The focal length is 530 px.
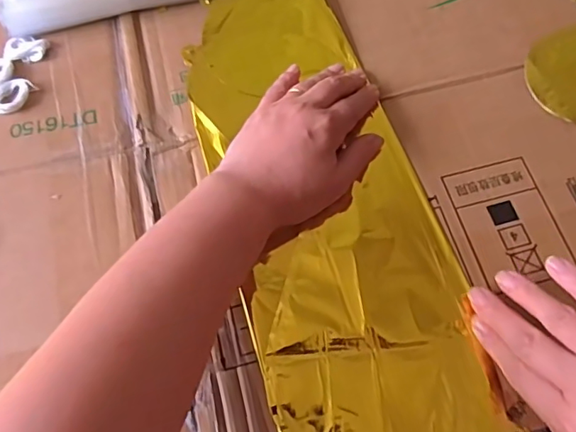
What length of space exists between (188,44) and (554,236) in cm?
31.7

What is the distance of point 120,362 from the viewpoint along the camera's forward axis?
9.18 inches

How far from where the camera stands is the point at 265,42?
441mm

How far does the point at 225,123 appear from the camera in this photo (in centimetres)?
40.6

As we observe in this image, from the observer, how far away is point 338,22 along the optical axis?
0.446 metres

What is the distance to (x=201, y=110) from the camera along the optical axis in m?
0.409

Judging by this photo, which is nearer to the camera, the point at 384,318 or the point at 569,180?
the point at 384,318

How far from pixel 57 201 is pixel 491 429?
320mm

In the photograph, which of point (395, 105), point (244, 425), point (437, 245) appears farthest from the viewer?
point (395, 105)

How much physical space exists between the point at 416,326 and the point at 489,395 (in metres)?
0.058

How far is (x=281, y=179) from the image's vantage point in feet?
1.112

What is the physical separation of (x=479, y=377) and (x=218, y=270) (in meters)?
0.180

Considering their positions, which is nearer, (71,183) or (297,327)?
(297,327)

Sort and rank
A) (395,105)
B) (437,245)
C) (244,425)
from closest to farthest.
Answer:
(244,425)
(437,245)
(395,105)

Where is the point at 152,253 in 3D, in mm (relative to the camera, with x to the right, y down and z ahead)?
(-71, 19, 282)

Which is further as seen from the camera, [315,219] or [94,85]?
[94,85]

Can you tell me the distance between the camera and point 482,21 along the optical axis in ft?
1.481

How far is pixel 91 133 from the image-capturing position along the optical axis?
0.405m

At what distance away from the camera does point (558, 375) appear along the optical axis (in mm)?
298

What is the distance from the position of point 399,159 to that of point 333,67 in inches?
3.66

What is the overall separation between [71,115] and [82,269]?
5.06 inches

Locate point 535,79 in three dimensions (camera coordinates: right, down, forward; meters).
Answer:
(0.201, -0.111, 0.423)

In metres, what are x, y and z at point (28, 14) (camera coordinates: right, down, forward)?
(-0.213, -0.166, 0.425)
